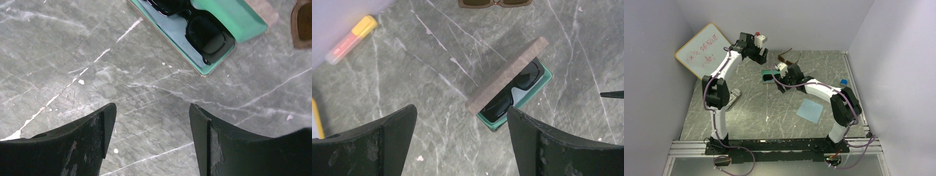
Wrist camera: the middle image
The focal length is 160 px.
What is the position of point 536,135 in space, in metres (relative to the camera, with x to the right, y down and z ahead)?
(0.037, 0.025, 0.086)

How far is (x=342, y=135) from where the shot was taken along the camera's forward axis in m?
0.080

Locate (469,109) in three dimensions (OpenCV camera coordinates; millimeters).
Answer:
(2, 30, 232)

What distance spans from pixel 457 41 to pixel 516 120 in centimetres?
23.3

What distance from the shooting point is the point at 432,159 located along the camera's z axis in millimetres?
314

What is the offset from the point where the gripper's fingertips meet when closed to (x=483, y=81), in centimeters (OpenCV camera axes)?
(3.8, -3.4, 16.6)

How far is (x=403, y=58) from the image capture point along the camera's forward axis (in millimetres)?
312

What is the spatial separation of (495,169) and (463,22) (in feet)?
0.985

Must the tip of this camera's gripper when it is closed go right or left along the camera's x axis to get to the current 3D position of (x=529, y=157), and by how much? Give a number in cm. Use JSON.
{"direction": "right", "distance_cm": 4.3}

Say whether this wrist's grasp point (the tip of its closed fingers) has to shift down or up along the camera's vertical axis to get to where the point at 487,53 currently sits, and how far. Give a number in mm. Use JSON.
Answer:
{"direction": "up", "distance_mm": 89}

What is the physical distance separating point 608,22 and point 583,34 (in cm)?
5.7

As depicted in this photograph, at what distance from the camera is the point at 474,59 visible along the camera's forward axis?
31.4 cm

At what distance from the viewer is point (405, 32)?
31.1 centimetres

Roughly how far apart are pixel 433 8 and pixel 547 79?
261mm

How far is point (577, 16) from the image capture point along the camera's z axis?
1.040 feet

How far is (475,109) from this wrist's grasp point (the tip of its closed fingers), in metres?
0.085

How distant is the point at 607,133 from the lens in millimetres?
319

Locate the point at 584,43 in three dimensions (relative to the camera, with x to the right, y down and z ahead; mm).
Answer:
(237, -92, 318)

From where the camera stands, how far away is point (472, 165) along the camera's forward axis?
1.036 feet

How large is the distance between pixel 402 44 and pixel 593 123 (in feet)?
1.360

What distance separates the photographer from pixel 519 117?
113 millimetres

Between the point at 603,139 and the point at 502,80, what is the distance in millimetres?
269
